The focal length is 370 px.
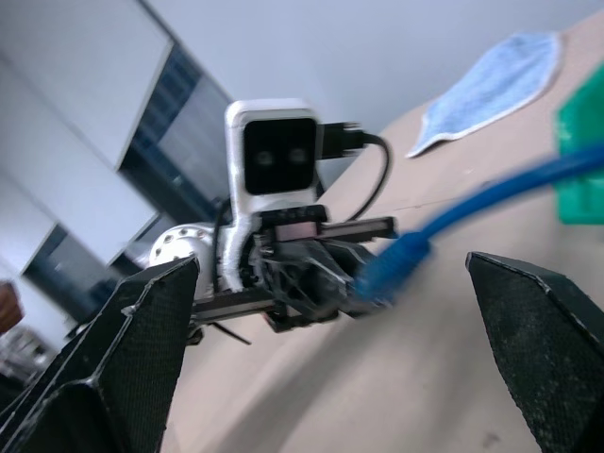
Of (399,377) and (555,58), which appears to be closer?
(399,377)

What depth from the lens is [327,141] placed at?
215 millimetres

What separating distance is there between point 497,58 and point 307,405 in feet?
1.753

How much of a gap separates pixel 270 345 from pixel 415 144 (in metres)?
0.378

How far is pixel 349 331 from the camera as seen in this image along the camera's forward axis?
31.4 centimetres

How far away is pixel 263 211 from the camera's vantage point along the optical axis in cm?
19.8

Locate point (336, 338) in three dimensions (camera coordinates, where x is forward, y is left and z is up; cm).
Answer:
(32.1, -3.4, -9.7)

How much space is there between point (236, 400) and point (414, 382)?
20.4cm

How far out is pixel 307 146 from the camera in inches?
7.95

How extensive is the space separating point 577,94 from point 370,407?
0.214m

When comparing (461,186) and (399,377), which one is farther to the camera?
(461,186)

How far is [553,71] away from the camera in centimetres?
42.6

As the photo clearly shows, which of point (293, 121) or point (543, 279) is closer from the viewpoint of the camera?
point (543, 279)

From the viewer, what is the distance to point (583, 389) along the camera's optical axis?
0.061m

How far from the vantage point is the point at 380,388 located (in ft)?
0.774

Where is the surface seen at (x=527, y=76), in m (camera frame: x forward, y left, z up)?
(0.458, -0.286, 0.186)

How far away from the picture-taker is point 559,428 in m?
0.066

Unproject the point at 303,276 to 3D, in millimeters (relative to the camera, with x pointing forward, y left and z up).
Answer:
(161, -3, -22)

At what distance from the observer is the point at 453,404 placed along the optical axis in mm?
191

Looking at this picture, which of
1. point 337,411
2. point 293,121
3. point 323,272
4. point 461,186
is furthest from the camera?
point 461,186

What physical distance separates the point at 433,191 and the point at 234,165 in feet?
0.949

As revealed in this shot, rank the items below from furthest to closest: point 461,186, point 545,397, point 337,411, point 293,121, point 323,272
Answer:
point 461,186 → point 337,411 → point 293,121 → point 323,272 → point 545,397
